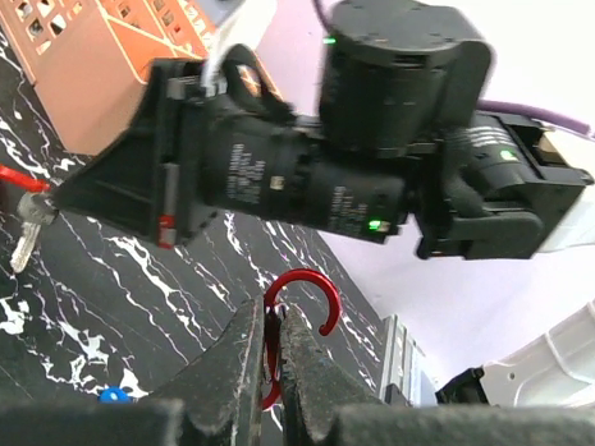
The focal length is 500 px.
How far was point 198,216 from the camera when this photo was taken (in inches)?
10.95

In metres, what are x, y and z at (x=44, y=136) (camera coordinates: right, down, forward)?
(-0.194, -0.067, 0.380)

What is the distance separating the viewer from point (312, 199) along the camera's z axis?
25.9cm

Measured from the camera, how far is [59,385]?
27.3 centimetres

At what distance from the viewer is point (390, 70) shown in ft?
0.676

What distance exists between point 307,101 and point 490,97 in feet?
0.844

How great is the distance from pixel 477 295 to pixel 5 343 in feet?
2.332

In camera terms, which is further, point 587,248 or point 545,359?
point 587,248

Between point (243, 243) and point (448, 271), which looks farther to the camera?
point (448, 271)

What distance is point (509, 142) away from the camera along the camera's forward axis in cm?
27.1

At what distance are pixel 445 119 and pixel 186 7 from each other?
0.504 meters

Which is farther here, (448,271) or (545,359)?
(448,271)

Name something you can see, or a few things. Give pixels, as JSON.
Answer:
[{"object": "keyring", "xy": [306, 290]}]

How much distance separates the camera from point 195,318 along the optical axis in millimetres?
409

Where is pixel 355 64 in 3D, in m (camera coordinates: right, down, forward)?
(0.023, -0.064, 0.208)

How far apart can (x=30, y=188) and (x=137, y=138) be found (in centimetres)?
10.6

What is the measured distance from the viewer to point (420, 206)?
267 millimetres

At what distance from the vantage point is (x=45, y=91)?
398mm
